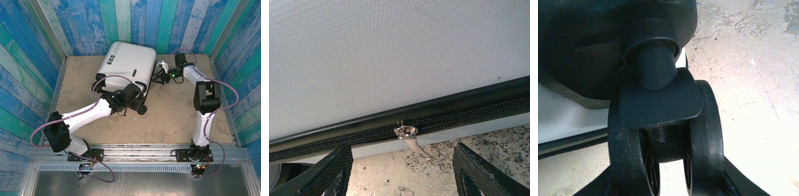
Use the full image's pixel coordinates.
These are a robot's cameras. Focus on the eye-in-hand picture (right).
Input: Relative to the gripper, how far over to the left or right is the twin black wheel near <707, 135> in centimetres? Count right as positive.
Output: 1.4
